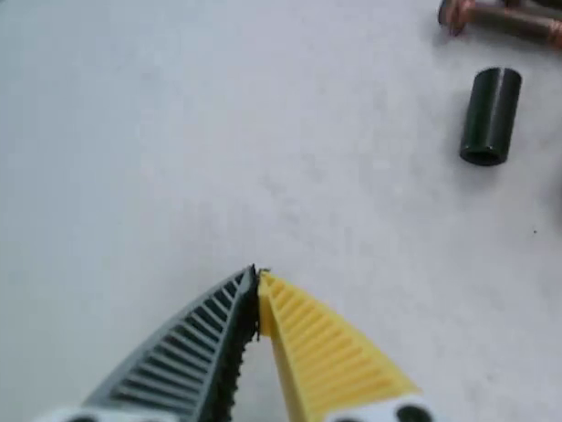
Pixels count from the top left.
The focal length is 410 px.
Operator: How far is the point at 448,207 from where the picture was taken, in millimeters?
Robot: 172 mm, roughly.
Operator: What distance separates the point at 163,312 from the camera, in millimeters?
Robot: I'd estimate 231 mm.
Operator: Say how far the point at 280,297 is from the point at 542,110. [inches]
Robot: ~5.2 in
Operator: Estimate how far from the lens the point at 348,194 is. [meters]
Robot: Its depth is about 0.195 m.
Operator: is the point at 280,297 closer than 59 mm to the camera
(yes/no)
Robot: No.
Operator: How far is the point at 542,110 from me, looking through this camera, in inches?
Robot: I'd estimate 6.4 in.
